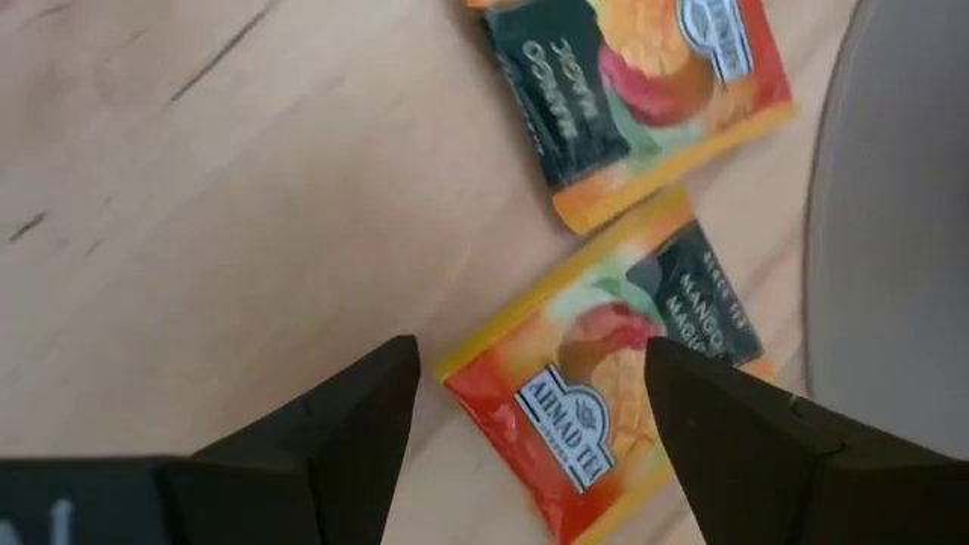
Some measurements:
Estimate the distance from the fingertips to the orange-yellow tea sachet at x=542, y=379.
0.7 cm
